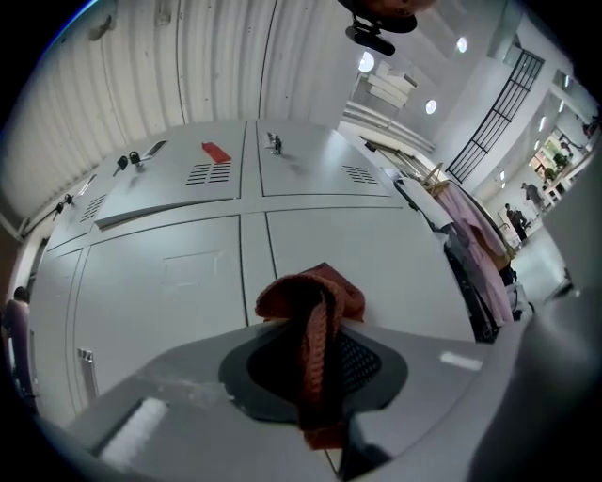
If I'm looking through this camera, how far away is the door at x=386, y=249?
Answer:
17.9 centimeters.
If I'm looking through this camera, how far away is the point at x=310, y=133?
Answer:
37.6 centimeters.
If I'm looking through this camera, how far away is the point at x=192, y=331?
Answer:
9.0 centimeters.
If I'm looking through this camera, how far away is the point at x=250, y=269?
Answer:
13.0 centimeters.
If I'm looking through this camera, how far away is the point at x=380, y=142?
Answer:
333.5 centimeters.
